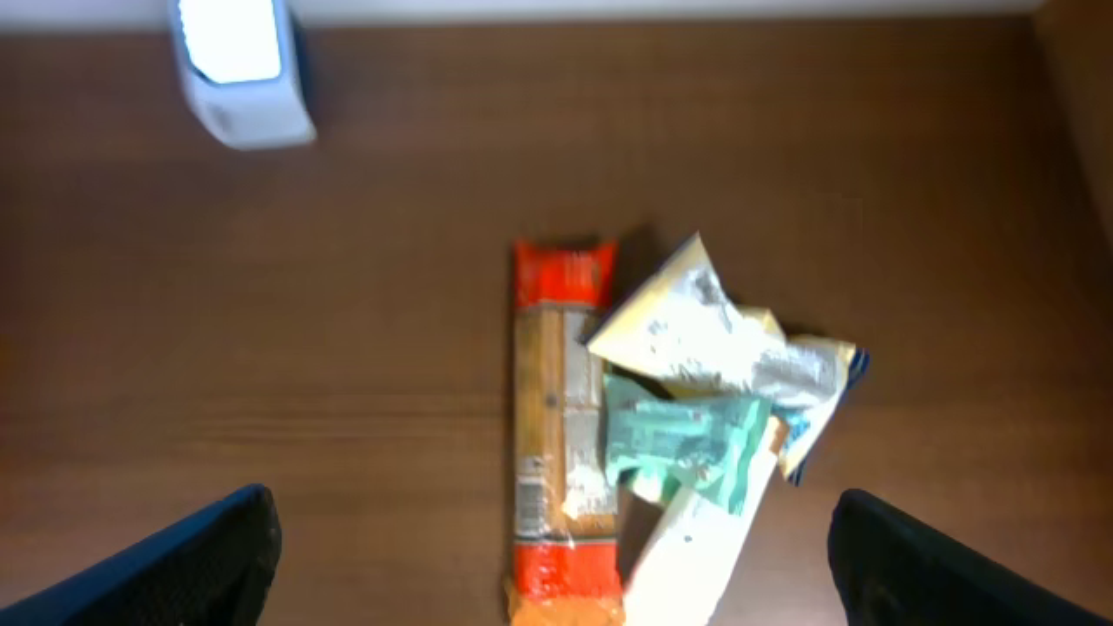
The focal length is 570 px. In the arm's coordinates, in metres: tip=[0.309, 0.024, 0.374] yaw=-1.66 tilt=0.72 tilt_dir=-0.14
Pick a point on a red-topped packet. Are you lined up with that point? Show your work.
Red-topped packet: pixel (566, 592)
Going straight down, the gripper lands at: (530, 485)
Error right in the image ≈ 0.028 m
Error up in the image ≈ -0.075 m
Image right, in the arm's axes = (cos(yaw), sin(yaw)) = (cos(-1.66), sin(-1.66)) = (-0.089, -0.996)
Image up, in the arm's axes = (-sin(yaw), cos(yaw)) = (0.996, -0.089)
Move = error right * image right + error up * image up = 0.028 * (-0.089, -0.996) + (-0.075) * (0.996, -0.089) = (-0.077, -0.021) m
New position = tip + move = (0.309, 0.024) + (-0.077, -0.021) = (0.232, 0.003) m
Length of the move = sqrt((-0.077)^2 + (-0.021)^2) = 0.080 m
Lined up (within 0.02 m)? 0.080 >= 0.02, so no
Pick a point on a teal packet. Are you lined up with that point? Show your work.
Teal packet: pixel (686, 442)
Going straight down, the gripper lands at: (530, 485)
Error right in the image ≈ 0.110 m
Error up in the image ≈ 0.031 m
Image right, in the arm's axes = (cos(yaw), sin(yaw)) = (cos(-1.66), sin(-1.66)) = (-0.089, -0.996)
Image up, in the arm's axes = (-sin(yaw), cos(yaw)) = (0.996, -0.089)
Move = error right * image right + error up * image up = 0.110 * (-0.089, -0.996) + 0.031 * (0.996, -0.089) = (0.021, -0.112) m
New position = tip + move = (0.309, 0.024) + (0.021, -0.112) = (0.330, -0.088) m
Length of the move = sqrt(0.021^2 + (-0.112)^2) = 0.114 m
Lined up (within 0.02 m)? 0.114 >= 0.02, so no
